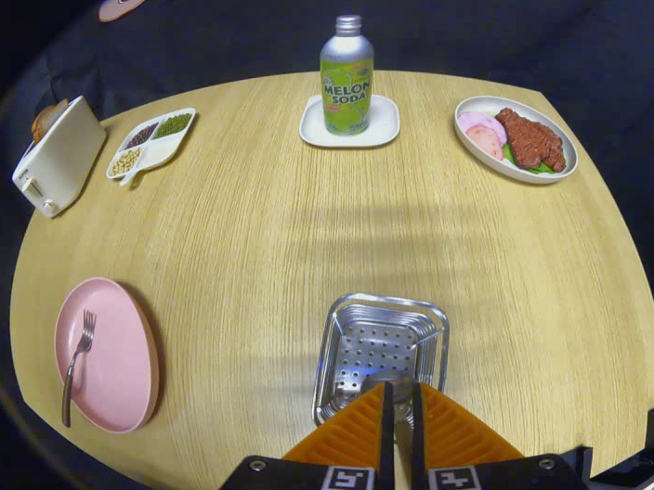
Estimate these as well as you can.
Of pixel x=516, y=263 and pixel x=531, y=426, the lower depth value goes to pixel x=531, y=426.
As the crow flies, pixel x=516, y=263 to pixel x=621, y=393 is 23.4 centimetres.
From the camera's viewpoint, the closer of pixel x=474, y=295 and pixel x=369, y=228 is pixel x=474, y=295.
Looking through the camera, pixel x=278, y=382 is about 25.3 centimetres away.
